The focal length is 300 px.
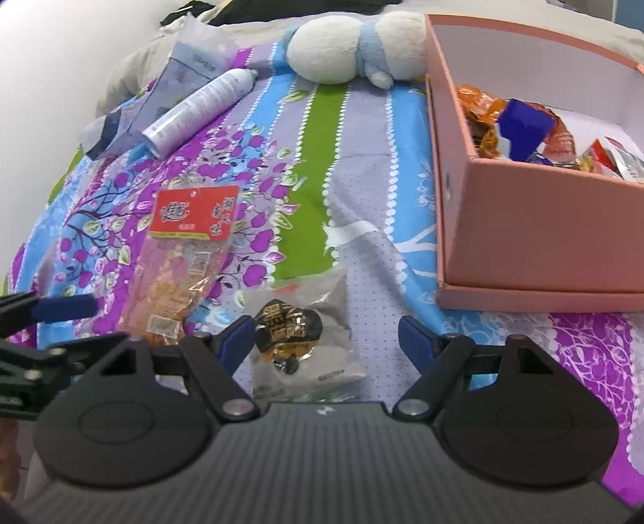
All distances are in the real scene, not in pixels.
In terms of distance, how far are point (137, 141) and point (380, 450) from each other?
0.53 metres

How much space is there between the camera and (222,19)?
1.977 feet

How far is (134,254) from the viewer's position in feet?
0.91

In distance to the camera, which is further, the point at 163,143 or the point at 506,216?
the point at 163,143

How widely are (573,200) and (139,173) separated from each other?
1.633 feet

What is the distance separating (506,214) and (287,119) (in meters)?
0.33

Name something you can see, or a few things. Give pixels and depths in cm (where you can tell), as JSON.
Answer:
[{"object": "clear plastic pouch", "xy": [160, 96]}, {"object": "white wall", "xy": [52, 60]}, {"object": "white spray can", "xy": [201, 108], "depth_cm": 40.1}, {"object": "pink box", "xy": [535, 225], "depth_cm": 10.9}, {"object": "dark sweet", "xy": [293, 334]}]

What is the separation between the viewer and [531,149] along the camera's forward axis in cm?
15.3

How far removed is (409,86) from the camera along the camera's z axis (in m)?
0.36

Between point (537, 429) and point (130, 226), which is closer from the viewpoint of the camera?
point (537, 429)

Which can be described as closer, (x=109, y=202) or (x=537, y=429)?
(x=537, y=429)

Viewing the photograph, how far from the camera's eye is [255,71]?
46.7 cm

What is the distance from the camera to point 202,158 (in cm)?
36.0

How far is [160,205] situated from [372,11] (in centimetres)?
63.6

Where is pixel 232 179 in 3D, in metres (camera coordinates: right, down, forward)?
(-0.108, -0.080, 0.326)

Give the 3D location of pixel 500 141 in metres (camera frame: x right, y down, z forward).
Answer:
(0.124, -0.077, 0.178)

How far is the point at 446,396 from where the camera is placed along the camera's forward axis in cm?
6.2

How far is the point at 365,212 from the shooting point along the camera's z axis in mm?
251
